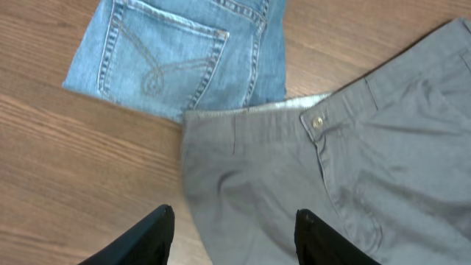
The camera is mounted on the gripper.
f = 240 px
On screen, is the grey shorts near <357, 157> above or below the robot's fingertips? Above.
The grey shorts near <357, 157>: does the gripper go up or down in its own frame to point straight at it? Down.
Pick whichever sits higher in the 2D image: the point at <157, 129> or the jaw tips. The point at <157, 129>.
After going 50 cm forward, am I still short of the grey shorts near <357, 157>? Nope.
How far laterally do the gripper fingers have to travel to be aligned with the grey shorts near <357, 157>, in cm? 17.3 cm to the right.
